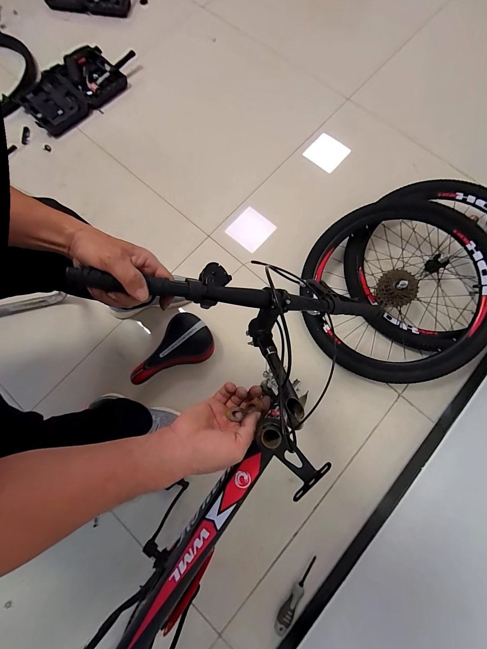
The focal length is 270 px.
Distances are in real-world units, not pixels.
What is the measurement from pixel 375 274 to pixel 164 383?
2.515 ft

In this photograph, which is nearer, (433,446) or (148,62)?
(433,446)

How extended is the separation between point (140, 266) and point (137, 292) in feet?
0.156

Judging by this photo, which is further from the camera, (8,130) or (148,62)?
(148,62)

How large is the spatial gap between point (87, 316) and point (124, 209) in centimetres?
43.3

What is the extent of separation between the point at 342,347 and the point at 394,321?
187mm

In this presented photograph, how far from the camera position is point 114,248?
0.346 metres

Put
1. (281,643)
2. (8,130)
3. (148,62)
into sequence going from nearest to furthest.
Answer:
(281,643) < (8,130) < (148,62)

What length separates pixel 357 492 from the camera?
0.816 meters

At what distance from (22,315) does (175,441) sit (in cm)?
87.4

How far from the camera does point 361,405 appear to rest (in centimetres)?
83.2

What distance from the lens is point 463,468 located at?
750mm

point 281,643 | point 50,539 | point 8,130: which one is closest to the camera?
point 50,539

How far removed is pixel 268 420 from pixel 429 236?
0.815m

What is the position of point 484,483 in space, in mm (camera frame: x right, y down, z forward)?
(630, 417, 711)

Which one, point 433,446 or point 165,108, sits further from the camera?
point 165,108

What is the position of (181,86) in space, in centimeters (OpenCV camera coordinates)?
(-29.6, -113.0, 129.3)

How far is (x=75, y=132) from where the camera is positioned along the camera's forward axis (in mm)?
1085

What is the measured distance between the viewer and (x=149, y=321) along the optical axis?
2.973 feet

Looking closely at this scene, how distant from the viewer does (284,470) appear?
780 millimetres

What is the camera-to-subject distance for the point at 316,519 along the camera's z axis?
2.649 ft

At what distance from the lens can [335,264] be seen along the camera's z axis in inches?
34.20

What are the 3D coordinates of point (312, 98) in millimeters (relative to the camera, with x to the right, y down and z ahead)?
(307, -1004, 1213)
